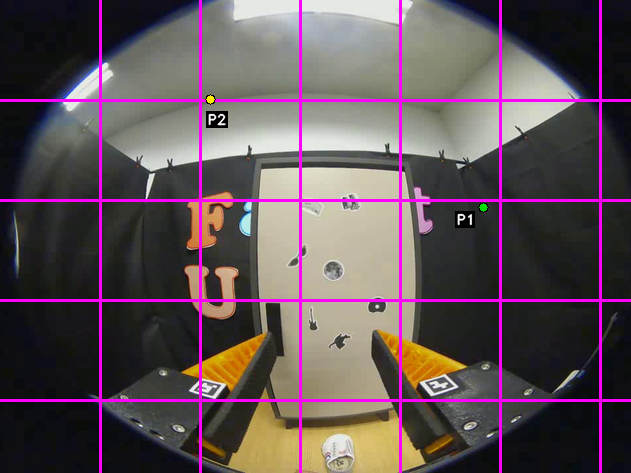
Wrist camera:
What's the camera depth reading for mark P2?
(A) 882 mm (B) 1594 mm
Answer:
B
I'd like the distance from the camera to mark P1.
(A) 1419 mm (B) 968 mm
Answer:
B
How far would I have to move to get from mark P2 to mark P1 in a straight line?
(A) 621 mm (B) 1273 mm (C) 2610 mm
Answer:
C
